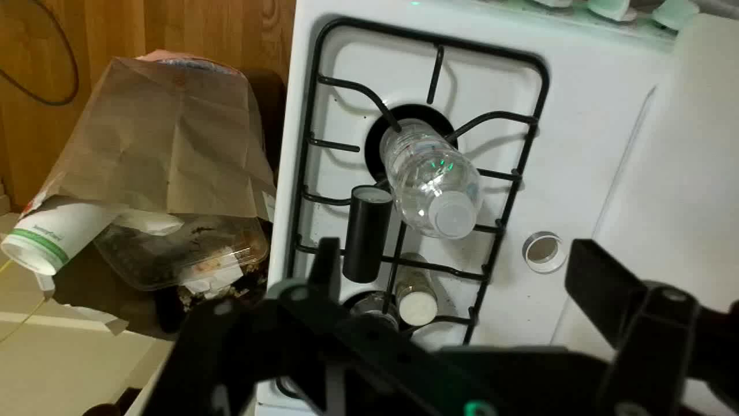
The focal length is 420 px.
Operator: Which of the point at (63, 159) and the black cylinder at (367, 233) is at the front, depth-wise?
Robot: The black cylinder at (367, 233)
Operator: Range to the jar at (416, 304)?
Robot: 42.8 centimeters
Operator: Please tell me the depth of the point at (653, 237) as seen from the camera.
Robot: 46.6 centimeters
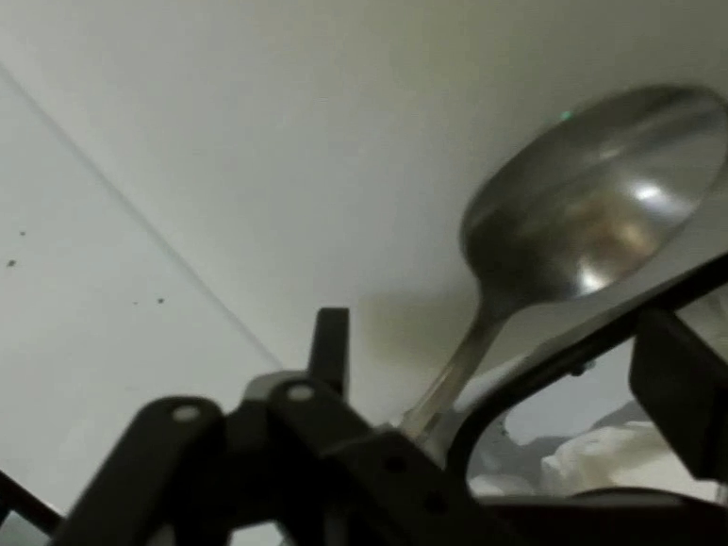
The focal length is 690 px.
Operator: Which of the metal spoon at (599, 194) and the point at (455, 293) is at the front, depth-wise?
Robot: The metal spoon at (599, 194)
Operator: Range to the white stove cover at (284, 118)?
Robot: 14.7 centimeters
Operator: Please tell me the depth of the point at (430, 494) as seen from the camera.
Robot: 8.8 centimeters
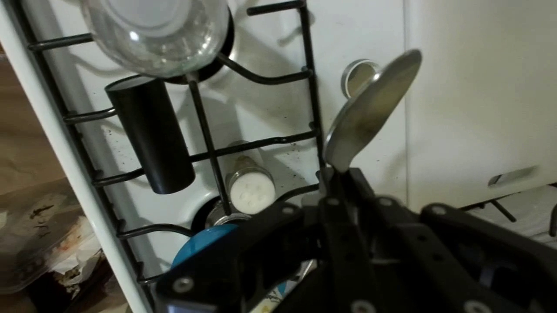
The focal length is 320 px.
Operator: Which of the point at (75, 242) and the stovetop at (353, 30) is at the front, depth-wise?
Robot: The stovetop at (353, 30)
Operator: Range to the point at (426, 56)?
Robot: 32.9 centimeters
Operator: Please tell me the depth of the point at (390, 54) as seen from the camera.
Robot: 32.3 centimeters
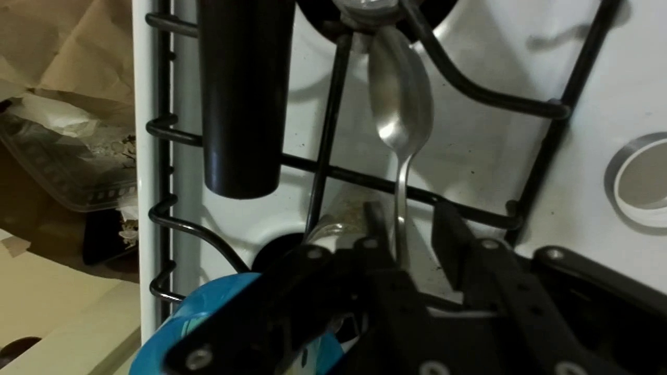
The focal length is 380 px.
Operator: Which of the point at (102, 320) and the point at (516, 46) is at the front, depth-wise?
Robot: The point at (516, 46)
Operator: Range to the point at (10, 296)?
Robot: 68.9 centimeters
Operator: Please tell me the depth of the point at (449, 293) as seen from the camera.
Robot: 25.9 centimeters
